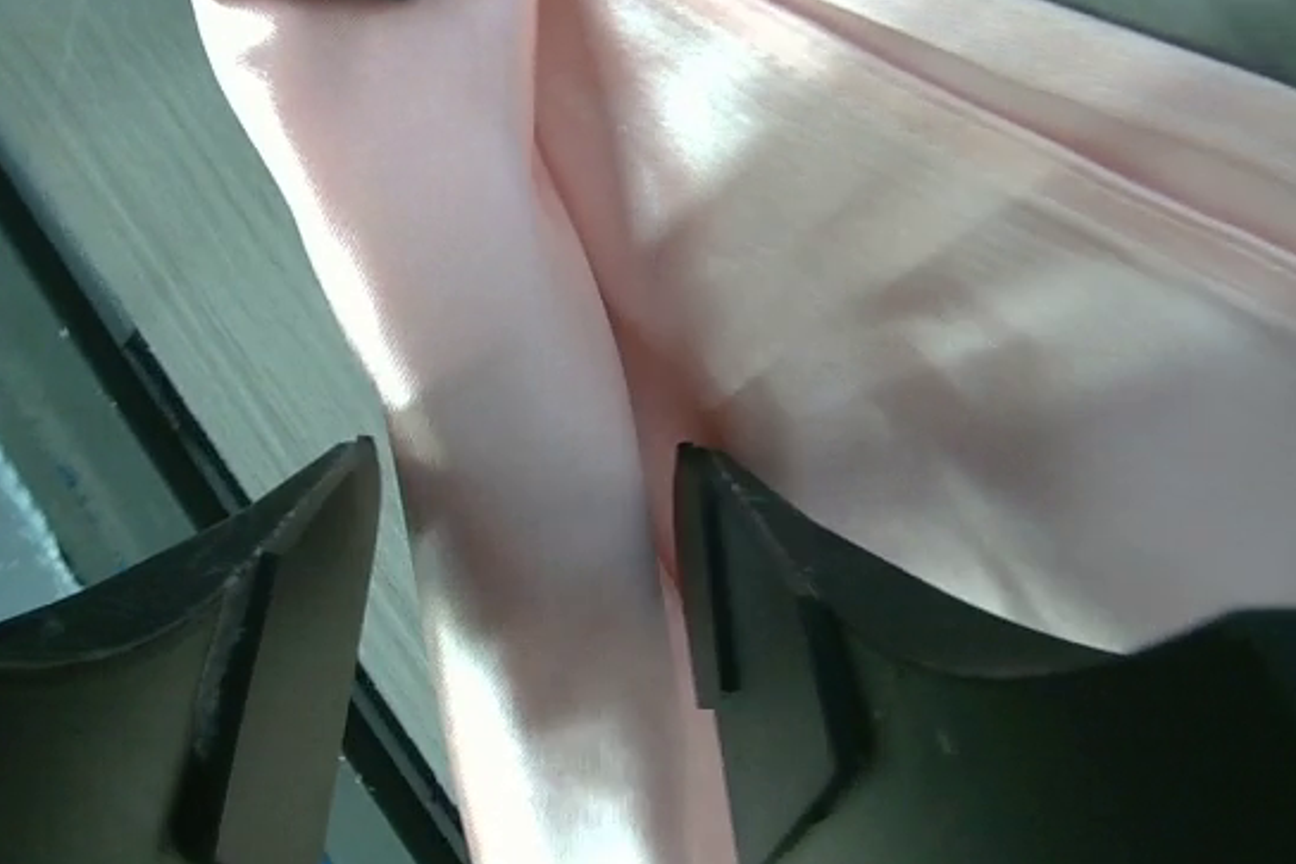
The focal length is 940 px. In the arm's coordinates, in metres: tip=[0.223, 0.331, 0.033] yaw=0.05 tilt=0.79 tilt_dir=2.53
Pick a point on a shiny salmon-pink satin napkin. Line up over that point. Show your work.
Shiny salmon-pink satin napkin: at (851, 263)
Where the gripper would land: (527, 468)
Error right in the image ~ 0.040 m
Error up in the image ~ 0.038 m
Image right, in the arm's axes = (cos(yaw), sin(yaw)) = (cos(0.05), sin(0.05)) = (0.999, 0.050)
Image up, in the arm's axes = (-sin(yaw), cos(yaw)) = (-0.050, 0.999)
Move = error right * image right + error up * image up = 0.040 * (0.999, 0.050) + 0.038 * (-0.050, 0.999) = (0.038, 0.040) m
Target = tip + move = (0.223, 0.331) + (0.038, 0.040) = (0.261, 0.371) m
Distance to move = sqrt(0.038**2 + 0.040**2) = 0.055 m
Lined up already (within 0.02 m)? 0.055 >= 0.02, so no
